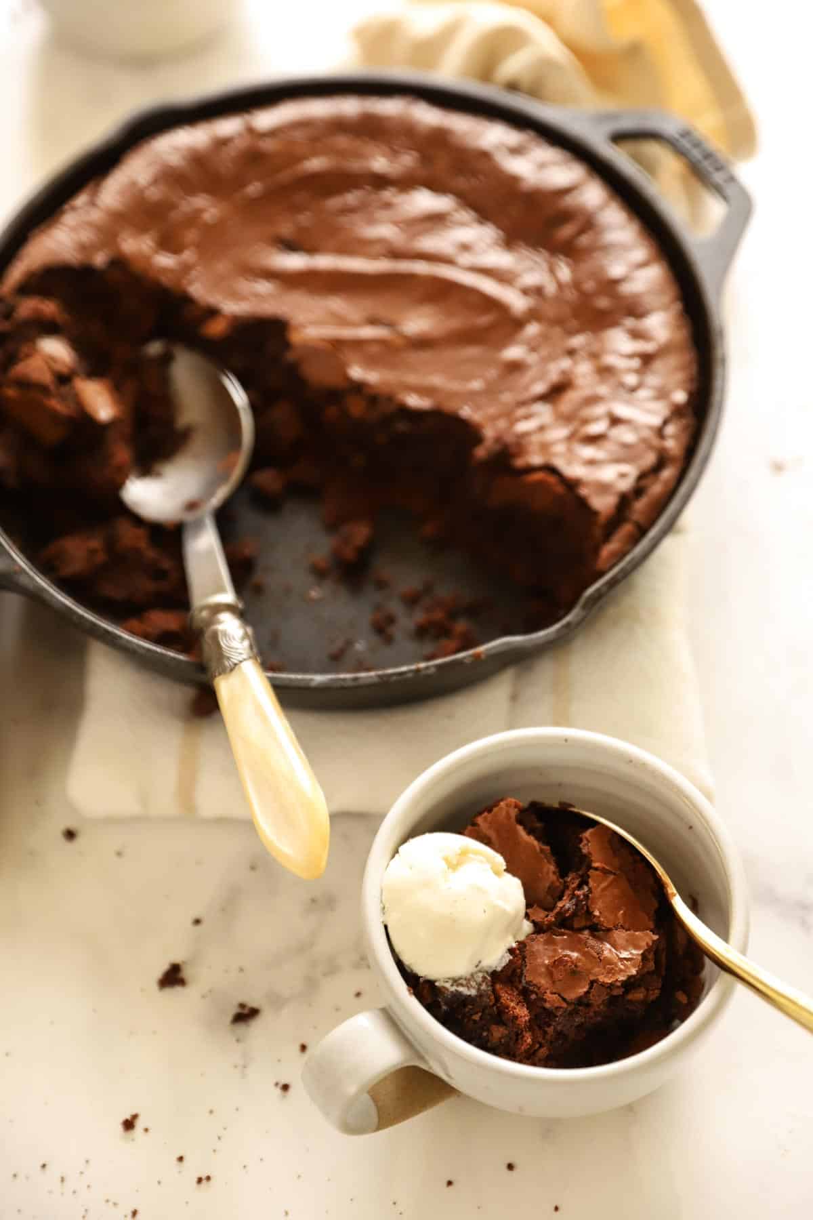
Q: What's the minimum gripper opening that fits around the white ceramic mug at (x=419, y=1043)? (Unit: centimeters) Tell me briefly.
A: The white ceramic mug at (x=419, y=1043): about 10.1 centimeters.
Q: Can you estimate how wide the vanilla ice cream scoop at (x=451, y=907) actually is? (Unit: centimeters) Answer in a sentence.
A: It's about 4.0 centimeters across.
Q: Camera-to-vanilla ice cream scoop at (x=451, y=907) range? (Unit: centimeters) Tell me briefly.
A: Estimated at 47.1 centimeters.
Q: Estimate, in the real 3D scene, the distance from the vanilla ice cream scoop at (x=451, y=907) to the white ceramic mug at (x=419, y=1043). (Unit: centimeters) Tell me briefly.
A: About 3.5 centimeters apart.
